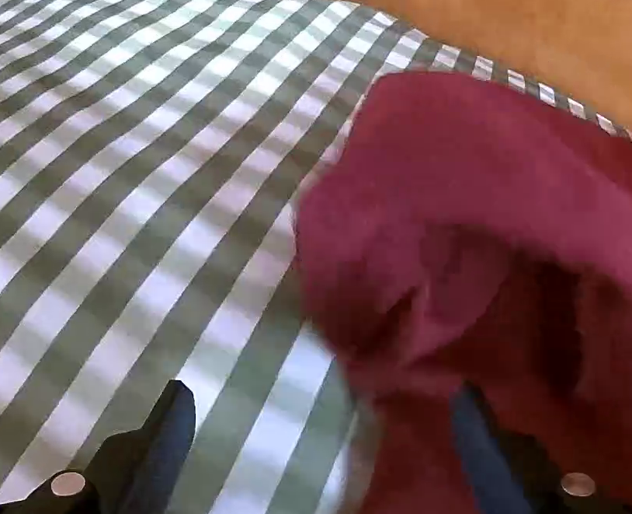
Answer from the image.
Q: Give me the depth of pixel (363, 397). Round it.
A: Around 17 cm.
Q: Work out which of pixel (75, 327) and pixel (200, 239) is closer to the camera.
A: Pixel (75, 327).
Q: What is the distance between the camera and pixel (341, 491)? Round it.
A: Around 15 cm.
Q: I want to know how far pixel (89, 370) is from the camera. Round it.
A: Around 16 cm.
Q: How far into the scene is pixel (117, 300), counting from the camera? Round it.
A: Around 18 cm.
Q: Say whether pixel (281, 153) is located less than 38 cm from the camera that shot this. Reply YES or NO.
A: YES.
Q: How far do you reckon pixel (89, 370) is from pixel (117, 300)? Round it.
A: Around 3 cm.
